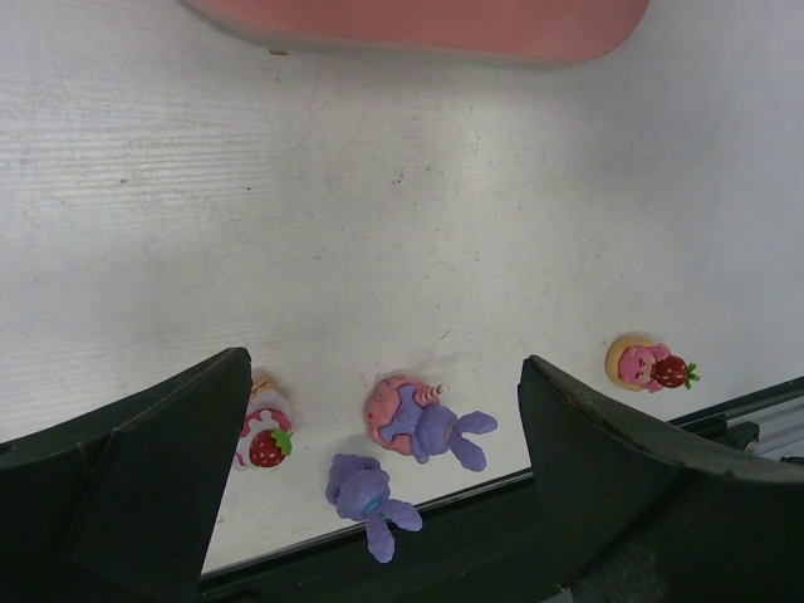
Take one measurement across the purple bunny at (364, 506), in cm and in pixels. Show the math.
True size ≈ 3.3 cm
Edges: (349, 518), (389, 487)
Size in the image = √((389 - 349)² + (518 - 487)²) = 51 px
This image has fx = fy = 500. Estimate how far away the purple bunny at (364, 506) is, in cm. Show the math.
Depth = focal length · true size / size in the image = 500 · 3.3 / 51 = 32.4 cm
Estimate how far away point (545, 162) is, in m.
0.412
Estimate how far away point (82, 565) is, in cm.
7.3
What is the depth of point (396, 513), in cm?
31.0
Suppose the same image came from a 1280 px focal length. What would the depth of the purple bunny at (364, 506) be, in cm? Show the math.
Depth = focal length · true size / size in the image = 1280 · 3.3 / 51 = 82.8 cm
